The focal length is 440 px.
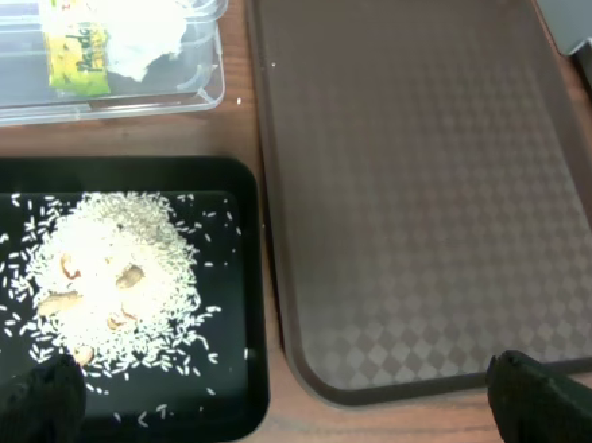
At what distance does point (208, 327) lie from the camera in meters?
0.31

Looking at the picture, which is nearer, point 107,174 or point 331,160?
point 107,174

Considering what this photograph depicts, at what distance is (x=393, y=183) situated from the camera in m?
0.37

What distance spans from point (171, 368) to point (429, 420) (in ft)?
0.61

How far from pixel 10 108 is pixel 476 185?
389 millimetres

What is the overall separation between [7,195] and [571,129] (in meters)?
0.49

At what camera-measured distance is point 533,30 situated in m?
0.46

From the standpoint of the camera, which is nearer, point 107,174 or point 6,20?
point 107,174

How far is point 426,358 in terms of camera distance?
1.070 ft

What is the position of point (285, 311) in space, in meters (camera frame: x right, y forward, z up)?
(-0.008, 0.314, -0.065)

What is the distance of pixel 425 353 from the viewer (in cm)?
32.8

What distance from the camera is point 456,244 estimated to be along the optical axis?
0.36m

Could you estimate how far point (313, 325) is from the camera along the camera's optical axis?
12.60 inches

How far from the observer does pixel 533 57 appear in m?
0.45

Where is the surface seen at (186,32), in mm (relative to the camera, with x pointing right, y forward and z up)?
(-74, 292, 127)

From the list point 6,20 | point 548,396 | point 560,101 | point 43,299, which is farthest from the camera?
point 560,101

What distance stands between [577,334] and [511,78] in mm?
246

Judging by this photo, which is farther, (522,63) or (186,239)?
(522,63)

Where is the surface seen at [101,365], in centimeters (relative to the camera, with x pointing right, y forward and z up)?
(-12.9, 28.6, -9.6)

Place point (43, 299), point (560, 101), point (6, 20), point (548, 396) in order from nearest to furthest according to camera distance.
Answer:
point (548, 396) < point (43, 299) < point (6, 20) < point (560, 101)

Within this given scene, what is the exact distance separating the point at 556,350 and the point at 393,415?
14.5 cm

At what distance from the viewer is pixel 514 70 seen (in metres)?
0.44

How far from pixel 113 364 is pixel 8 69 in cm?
25.3
